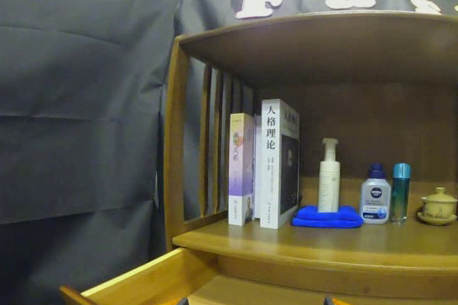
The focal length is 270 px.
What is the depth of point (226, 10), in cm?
96.7
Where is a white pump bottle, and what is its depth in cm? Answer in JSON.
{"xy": [330, 168], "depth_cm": 55.8}
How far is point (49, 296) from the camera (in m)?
0.615
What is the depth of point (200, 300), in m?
0.407
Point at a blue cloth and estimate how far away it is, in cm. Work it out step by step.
Location: (342, 219)
Opposite edges: (294, 216), (361, 217)
Apparent span = √((361 − 294)² + (217 − 216)²) = 67 px
Physical span ≈ 12.7 cm
Distance from the camera = focal length × physical span ÷ apparent span = 270 × 12.7 ÷ 67 = 51.2 cm
